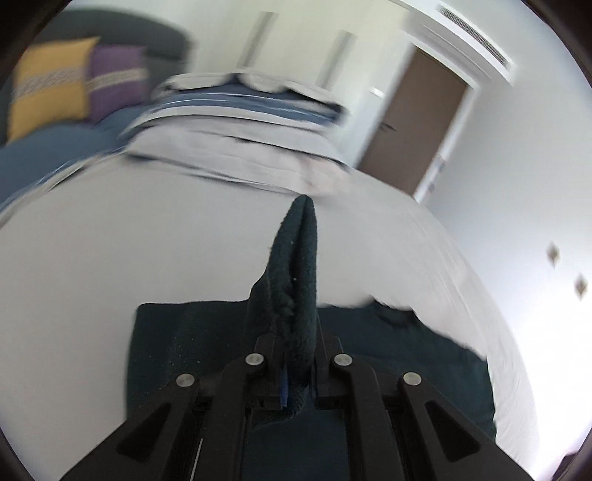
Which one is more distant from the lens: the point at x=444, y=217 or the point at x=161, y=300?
Comparing how far the point at x=444, y=217 and the point at x=161, y=300 are from the camera, the farther is the point at x=444, y=217.

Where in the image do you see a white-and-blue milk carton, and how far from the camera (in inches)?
This photo doesn't show any white-and-blue milk carton.

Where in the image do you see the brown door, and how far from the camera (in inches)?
x=414, y=118, 77.4 inches

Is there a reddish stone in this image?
No.

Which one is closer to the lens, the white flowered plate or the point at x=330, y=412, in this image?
I'd need a view that shows the white flowered plate, and this one doesn't.

